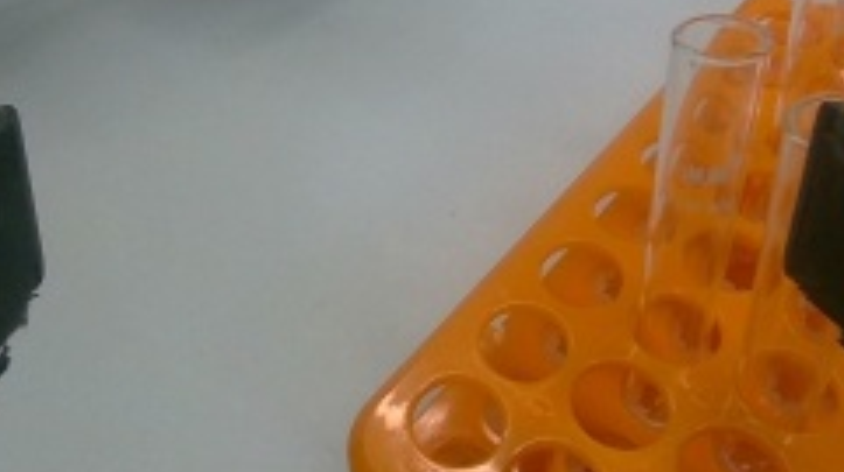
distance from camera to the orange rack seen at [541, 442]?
14.5 cm
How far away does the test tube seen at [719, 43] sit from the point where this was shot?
12.7 cm
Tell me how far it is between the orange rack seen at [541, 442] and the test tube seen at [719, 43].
8.0 cm
